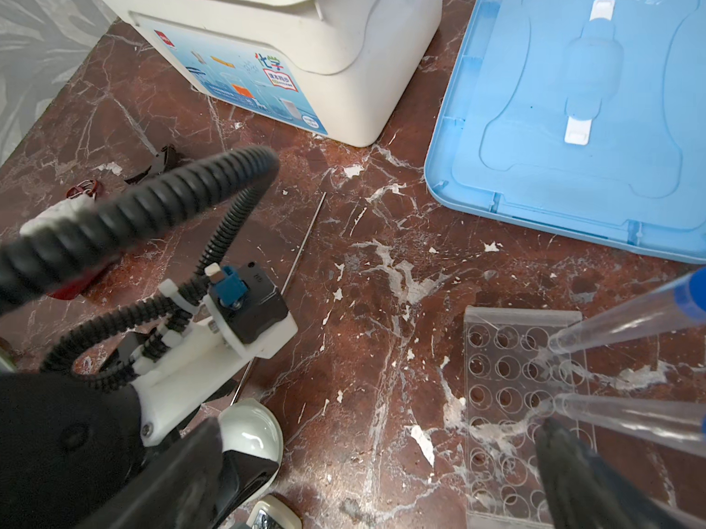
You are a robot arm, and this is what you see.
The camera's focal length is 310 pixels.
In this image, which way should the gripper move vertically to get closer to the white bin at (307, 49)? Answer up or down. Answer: Up.
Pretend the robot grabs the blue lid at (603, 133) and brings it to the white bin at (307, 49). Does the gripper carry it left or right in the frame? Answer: Left.
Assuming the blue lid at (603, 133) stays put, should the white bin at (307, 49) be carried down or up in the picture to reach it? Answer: Down.
